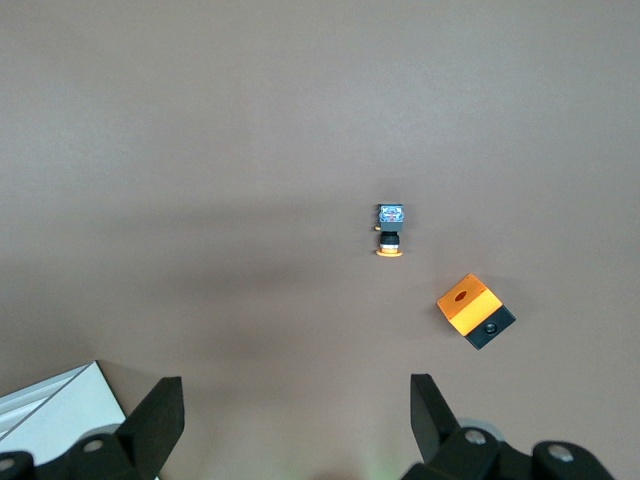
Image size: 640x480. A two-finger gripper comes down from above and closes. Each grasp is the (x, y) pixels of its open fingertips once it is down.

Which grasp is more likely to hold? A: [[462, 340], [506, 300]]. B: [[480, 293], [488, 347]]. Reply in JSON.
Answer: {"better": "A", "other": "finger_hits_object"}

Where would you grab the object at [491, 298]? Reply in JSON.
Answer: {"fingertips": [[452, 331], [499, 292]]}

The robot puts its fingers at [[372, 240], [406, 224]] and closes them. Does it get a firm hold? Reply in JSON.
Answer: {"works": true}

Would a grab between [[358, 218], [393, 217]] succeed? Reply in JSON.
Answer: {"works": false, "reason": "finger_hits_object"}

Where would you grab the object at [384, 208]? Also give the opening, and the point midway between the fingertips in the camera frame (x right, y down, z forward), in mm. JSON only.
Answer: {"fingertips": [[372, 228], [406, 229]], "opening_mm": 52, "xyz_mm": [101, -19, 586]}

